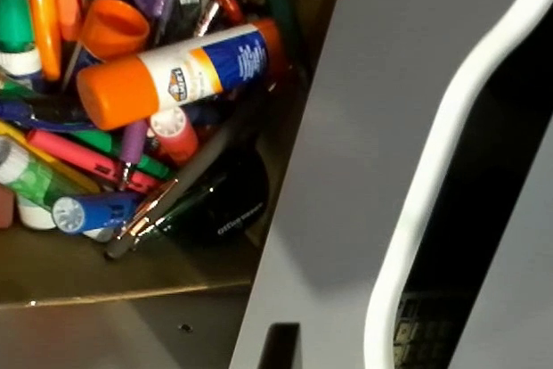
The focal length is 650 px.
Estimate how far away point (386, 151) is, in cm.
25.7
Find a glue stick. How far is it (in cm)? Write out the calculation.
Position in the image: (177, 74)
Edge pixels: (82, 103), (282, 47)
Span in the image = √((282 - 82)² + (103 - 47)²) = 208 px
Actual span ≈ 9.9 cm
Depth = focal length · actual span / span in the image = 650 · 9.9 / 208 = 30.9 cm
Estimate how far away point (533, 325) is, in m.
0.240
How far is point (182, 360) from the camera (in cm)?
37.4
